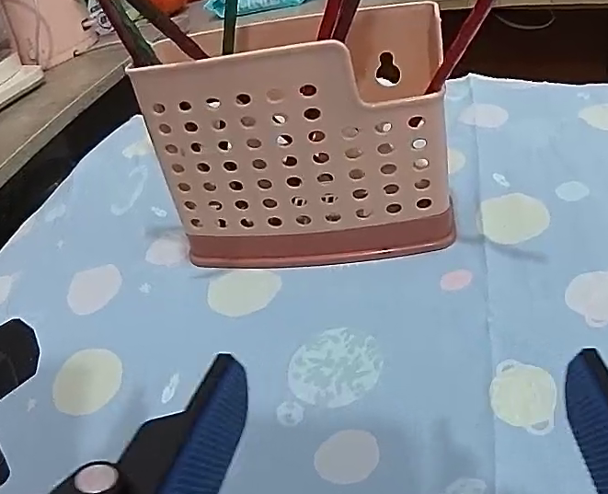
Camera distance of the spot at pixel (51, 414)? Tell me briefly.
Approximately 32cm.
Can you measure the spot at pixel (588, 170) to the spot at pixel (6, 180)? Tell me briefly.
Best guess: 59cm.
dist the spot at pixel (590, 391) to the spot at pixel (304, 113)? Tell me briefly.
25cm or so.
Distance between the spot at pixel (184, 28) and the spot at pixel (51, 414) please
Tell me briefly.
About 71cm, straight-line.
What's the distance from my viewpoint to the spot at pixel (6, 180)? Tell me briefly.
Roughly 58cm.
